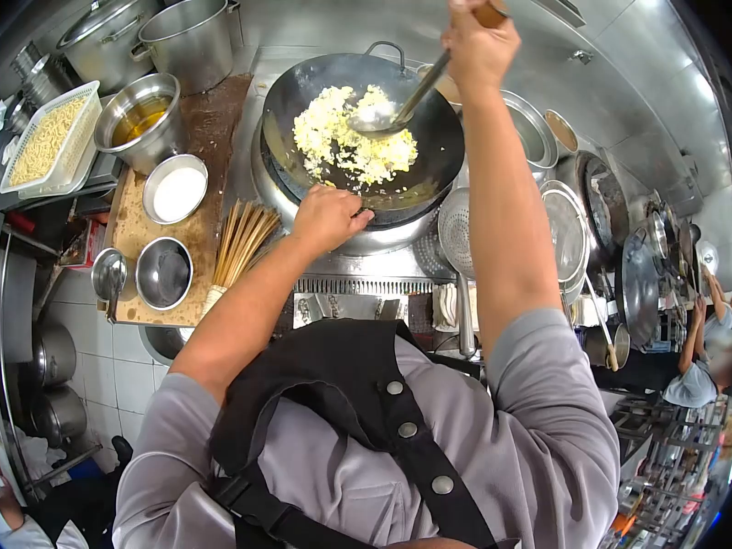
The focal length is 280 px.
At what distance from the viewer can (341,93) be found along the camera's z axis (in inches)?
23.24

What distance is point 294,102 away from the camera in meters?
0.520

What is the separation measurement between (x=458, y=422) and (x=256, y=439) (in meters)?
0.158

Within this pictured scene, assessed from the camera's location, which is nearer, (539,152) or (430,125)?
(430,125)

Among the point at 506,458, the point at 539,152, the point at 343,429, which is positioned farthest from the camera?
the point at 539,152

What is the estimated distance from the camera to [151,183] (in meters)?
0.480

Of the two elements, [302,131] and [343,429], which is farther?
[302,131]

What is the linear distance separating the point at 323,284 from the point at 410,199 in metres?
0.288

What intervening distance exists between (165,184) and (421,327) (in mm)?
687

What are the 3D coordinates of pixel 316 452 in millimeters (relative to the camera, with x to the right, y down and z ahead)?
(-36, 137, 185)

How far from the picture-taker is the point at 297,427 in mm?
204

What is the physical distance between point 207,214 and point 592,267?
127.8cm

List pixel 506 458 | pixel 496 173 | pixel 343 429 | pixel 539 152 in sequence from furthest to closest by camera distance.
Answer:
pixel 539 152
pixel 496 173
pixel 343 429
pixel 506 458

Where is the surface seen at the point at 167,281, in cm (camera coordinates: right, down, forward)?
(-40.9, 1.1, 47.7)

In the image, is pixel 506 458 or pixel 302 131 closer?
pixel 506 458

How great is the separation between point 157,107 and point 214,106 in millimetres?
171

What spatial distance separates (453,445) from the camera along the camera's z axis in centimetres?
17.5

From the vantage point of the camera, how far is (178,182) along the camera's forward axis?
0.504 meters

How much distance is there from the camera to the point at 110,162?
1.454ft

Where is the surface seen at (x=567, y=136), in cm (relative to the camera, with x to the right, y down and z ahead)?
(81.6, -55.7, 81.3)

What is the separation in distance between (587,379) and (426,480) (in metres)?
0.162

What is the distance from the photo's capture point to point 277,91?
0.480 meters

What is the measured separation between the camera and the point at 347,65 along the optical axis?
54.7 centimetres
